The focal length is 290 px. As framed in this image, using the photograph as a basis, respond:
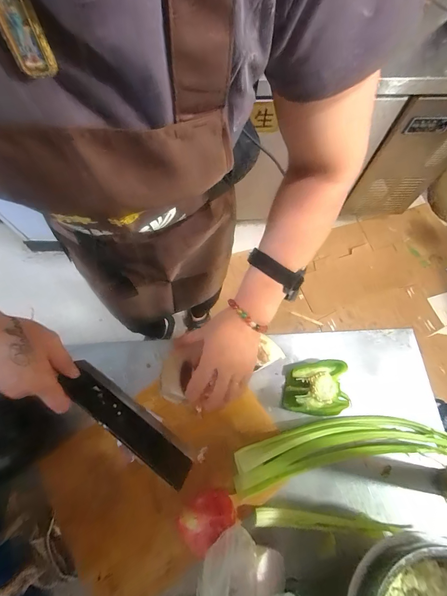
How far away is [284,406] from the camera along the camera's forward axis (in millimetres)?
463

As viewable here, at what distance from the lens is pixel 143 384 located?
487 mm

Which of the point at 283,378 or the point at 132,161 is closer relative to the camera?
the point at 132,161

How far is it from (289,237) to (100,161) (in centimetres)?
22.0

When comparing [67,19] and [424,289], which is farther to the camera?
[424,289]

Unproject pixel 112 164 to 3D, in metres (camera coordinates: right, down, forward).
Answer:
(-0.084, -0.101, 0.216)

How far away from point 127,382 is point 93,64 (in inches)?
17.20

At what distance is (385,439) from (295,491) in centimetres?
16.4

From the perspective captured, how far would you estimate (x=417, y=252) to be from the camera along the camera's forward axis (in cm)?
150.1

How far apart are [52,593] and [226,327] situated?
42.6 cm

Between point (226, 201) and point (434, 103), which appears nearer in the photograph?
point (226, 201)

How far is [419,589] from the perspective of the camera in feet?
1.18

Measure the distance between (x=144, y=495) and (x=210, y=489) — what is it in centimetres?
9.7

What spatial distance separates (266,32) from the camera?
17.0 cm

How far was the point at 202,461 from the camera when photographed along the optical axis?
0.43 metres

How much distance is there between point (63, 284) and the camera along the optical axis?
151.9 centimetres

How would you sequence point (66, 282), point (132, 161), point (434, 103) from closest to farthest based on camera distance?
point (132, 161)
point (434, 103)
point (66, 282)

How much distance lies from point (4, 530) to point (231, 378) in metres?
0.37

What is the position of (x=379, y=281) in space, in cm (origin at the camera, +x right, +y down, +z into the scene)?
(77.6, -8.2, 142.8)

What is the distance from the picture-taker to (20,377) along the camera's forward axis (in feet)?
0.96

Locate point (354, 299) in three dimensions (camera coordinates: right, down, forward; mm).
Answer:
(641, 8, 1404)

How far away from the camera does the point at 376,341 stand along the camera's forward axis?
528mm

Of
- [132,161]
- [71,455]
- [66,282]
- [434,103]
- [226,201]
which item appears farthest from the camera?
[66,282]
